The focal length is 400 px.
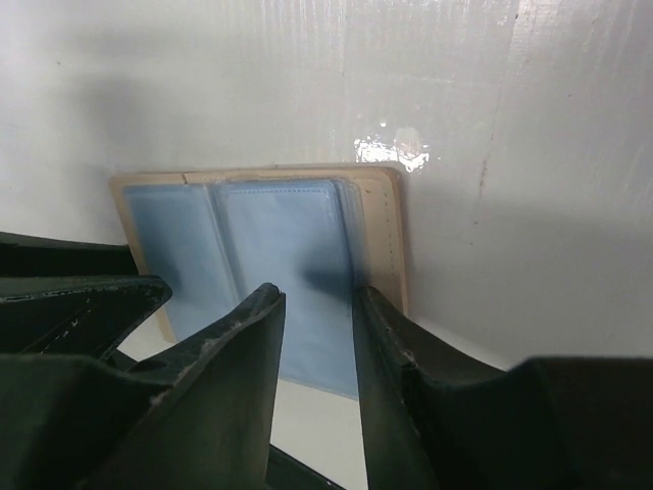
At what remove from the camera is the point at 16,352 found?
0.165 meters

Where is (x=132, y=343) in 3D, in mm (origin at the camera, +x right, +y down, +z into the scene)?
(-142, 75, 294)

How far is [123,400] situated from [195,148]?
155 mm

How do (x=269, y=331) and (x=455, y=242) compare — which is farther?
(x=455, y=242)

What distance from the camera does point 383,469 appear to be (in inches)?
3.13

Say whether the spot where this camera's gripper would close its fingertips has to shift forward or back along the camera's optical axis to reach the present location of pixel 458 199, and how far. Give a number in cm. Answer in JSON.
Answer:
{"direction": "back", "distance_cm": 2.4}

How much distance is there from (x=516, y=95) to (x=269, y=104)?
0.274ft

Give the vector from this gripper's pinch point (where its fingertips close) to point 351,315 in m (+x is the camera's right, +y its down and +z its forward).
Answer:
(0.014, 0.011, 0.011)

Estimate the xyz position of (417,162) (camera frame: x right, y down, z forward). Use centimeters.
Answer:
(3.0, -2.5, 12.7)

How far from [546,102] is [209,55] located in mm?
118

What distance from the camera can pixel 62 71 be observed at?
20.6cm

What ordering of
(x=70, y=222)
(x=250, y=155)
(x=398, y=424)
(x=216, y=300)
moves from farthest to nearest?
(x=70, y=222) → (x=216, y=300) → (x=250, y=155) → (x=398, y=424)

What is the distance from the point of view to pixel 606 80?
9.5cm

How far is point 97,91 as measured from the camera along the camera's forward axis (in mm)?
197

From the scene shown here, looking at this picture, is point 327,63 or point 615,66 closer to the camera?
point 615,66

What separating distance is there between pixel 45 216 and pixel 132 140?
0.140 meters

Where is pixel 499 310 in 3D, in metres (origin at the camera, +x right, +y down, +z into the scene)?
(0.058, 0.023, 0.132)

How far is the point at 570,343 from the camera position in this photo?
0.124 meters

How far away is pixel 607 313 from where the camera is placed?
11.5 cm

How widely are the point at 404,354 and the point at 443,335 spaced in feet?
0.242

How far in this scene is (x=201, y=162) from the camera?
7.03 inches

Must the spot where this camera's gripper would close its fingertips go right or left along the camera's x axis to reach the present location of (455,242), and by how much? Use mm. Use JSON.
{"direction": "right", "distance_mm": 45}

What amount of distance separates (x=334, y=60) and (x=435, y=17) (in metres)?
0.034

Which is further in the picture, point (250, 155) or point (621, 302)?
point (250, 155)

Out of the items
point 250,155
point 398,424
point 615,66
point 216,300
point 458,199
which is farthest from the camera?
point 216,300

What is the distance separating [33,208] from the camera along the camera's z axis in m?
0.289

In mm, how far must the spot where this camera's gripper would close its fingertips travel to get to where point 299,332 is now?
36
